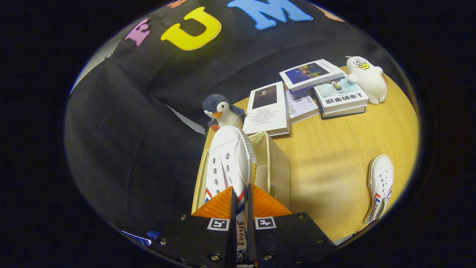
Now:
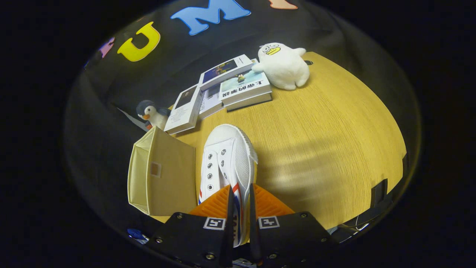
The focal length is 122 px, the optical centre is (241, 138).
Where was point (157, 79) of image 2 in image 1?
[216, 73]
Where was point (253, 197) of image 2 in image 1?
on the gripper
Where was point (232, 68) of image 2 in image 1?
[323, 73]
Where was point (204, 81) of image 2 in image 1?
[294, 82]
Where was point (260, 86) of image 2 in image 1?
[362, 99]
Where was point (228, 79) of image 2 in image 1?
[321, 84]
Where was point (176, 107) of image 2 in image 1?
[254, 107]
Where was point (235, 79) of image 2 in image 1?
[331, 86]
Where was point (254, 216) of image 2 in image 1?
on the gripper
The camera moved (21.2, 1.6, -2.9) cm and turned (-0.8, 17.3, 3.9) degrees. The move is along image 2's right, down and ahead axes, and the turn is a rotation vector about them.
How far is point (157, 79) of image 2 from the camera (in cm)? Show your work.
Same point in image 1: (216, 73)
Lens distortion: too large to triangulate
Depth ≈ 59.3 cm
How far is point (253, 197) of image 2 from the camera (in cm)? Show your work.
Same point in image 1: it moves with the camera, so can't triangulate
Depth ≈ 10.7 cm
